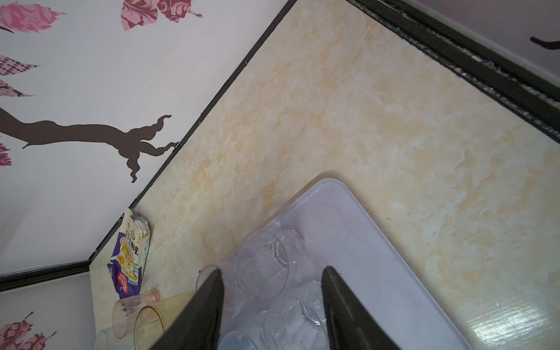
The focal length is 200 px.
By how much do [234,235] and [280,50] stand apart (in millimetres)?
379

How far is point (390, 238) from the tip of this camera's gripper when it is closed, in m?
0.248

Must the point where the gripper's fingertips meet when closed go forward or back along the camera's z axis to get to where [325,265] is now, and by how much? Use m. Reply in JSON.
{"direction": "forward", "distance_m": 0.214}

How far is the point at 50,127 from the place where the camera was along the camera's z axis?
0.406 meters

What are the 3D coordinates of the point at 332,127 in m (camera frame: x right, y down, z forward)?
(0.104, -0.062, 0.337)

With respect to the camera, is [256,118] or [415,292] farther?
[256,118]

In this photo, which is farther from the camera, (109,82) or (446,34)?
(109,82)

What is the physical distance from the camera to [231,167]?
44.2 cm

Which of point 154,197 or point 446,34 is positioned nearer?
point 446,34

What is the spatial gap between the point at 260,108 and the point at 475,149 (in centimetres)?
34.4

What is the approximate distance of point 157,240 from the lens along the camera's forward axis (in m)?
0.542

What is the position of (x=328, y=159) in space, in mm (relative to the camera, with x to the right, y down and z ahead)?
(96, -11, 333)

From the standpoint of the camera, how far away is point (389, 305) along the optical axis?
0.261 meters

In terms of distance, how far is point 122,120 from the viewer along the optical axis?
0.470m

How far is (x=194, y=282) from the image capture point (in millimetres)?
450

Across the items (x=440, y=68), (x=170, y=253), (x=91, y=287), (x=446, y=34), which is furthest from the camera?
(x=91, y=287)

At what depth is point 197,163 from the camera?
0.501m

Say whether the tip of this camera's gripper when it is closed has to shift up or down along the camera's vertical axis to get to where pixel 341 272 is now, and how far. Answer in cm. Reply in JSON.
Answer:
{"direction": "down", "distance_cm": 10.0}

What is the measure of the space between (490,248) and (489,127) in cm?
13.2

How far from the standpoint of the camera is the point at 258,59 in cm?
44.4

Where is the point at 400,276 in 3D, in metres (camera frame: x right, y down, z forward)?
(0.170, 0.136, 0.260)

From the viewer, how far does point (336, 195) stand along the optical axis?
31.5cm

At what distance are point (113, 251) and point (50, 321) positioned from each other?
0.993 feet

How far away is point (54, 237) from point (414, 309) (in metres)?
0.931

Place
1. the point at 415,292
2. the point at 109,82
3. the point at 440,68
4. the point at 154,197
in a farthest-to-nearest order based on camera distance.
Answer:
the point at 154,197
the point at 109,82
the point at 440,68
the point at 415,292

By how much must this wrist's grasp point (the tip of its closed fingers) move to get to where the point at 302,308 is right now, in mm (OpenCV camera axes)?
(50, 165, 223)

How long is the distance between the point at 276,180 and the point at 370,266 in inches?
7.80
